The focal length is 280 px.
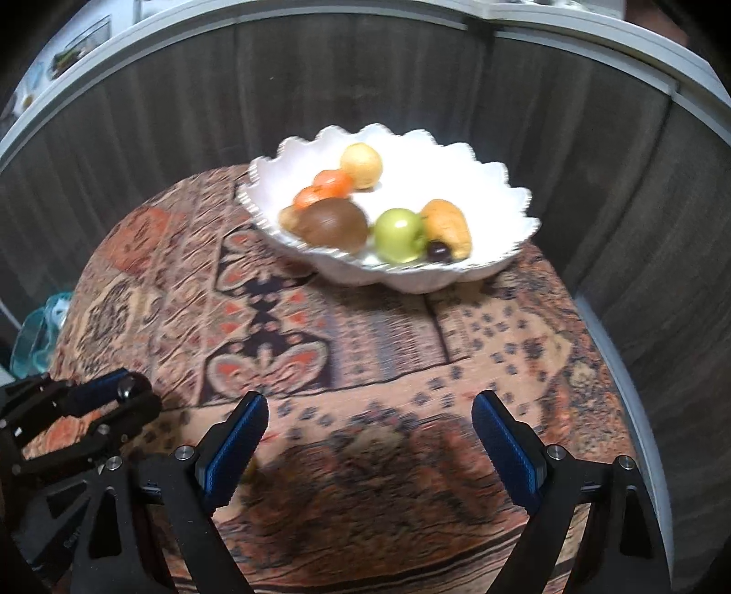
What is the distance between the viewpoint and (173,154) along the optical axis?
375 mm

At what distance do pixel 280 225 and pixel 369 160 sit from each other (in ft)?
0.455

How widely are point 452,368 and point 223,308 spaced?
194 mm

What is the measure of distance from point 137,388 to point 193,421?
0.052m

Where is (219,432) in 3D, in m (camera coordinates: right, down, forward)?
(-0.050, 0.039, 0.079)

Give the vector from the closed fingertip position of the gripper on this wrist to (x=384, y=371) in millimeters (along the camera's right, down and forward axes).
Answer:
(10, 3, 67)

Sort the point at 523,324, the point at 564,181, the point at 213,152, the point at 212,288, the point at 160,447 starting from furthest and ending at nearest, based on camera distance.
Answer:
the point at 213,152 → the point at 564,181 → the point at 212,288 → the point at 523,324 → the point at 160,447

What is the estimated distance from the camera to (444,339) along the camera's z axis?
0.698 feet

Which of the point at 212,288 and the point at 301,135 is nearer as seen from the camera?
the point at 212,288

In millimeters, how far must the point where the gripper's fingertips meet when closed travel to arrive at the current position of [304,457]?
71

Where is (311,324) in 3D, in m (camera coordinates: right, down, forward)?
(-0.045, 0.007, 0.217)

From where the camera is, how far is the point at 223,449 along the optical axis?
0.072m

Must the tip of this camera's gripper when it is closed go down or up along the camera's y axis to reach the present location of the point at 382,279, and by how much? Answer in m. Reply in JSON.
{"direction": "up", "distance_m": 0.061}

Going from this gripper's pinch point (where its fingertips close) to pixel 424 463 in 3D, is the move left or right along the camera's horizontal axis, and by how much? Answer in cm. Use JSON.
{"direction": "right", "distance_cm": 3.4}

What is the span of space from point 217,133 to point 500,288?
1.712 ft

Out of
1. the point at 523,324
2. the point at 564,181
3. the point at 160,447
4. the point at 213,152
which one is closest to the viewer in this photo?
the point at 160,447

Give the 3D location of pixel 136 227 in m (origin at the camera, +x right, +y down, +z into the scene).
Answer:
(-0.335, -0.127, 0.287)

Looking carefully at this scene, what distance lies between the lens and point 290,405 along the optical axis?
177mm

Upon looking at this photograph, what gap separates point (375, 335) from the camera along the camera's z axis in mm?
214

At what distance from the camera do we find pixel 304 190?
252 millimetres

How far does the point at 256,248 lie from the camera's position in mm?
266

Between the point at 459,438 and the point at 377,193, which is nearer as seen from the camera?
the point at 459,438

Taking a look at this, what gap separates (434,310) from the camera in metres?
0.229

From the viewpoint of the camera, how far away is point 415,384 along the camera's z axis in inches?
7.50

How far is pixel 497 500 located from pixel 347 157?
14.09 inches

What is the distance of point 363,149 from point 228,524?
37.5 centimetres

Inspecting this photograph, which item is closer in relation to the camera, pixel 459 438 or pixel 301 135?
pixel 459 438
